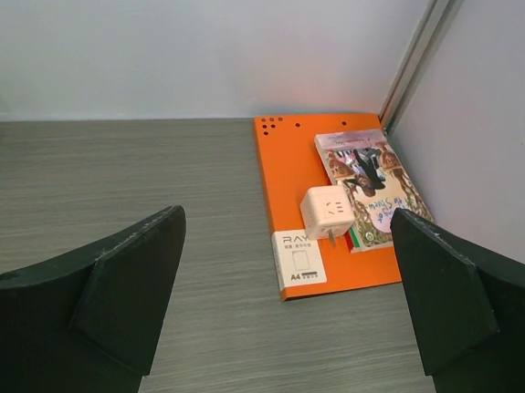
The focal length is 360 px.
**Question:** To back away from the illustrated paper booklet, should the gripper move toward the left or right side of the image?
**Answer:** left

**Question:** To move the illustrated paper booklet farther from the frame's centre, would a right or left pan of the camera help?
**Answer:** left

